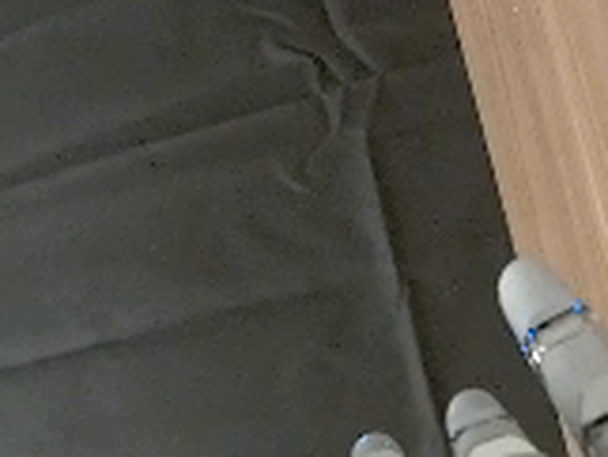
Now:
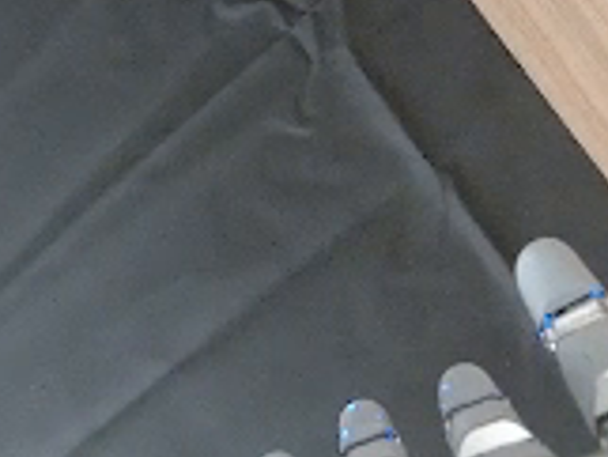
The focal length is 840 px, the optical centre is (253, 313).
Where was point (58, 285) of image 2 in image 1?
[25, 220]
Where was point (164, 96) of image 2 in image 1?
[187, 98]
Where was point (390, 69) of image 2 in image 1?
[394, 171]
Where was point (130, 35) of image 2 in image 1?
[178, 30]
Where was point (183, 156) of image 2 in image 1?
[183, 159]
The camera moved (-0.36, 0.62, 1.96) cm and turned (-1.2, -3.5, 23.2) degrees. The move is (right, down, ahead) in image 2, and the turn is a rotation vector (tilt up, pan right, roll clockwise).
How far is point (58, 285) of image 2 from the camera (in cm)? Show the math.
In image 1: (25, 220)
Lens distortion: small, but non-square pixels can throw off triangulation
Depth ≈ 52.1 cm
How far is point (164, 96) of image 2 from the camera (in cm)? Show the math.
In image 1: (187, 98)
Lens distortion: small, but non-square pixels can throw off triangulation
Depth ≈ 50.9 cm
